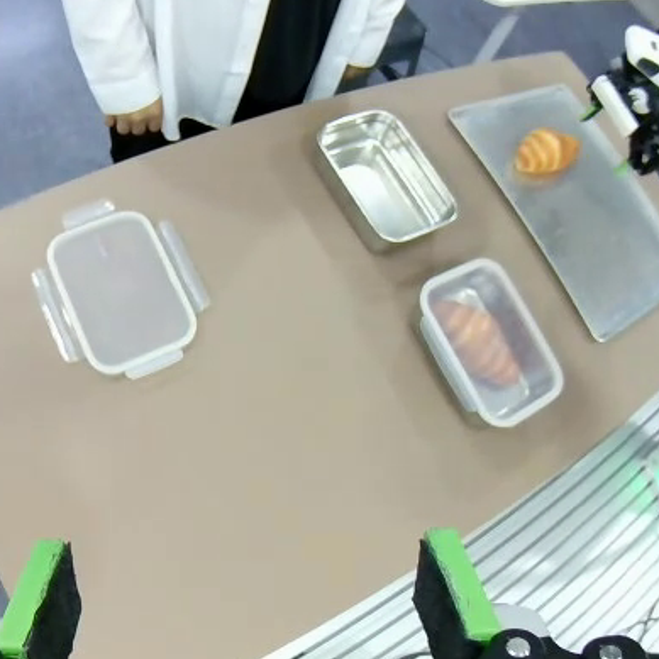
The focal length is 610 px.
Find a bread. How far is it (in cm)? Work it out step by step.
Position in the image: (478, 341)
Edges: (456, 301), (504, 385)
Size in pixels = √((504 - 456)² + (385 - 301)²) = 97 px
Physical size ≈ 12.1 cm
Depth = focal length · physical size / size in pixels = 610 · 12.1 / 97 = 76.1 cm
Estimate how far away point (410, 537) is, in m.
0.657
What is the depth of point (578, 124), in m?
0.894
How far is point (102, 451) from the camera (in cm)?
63.8
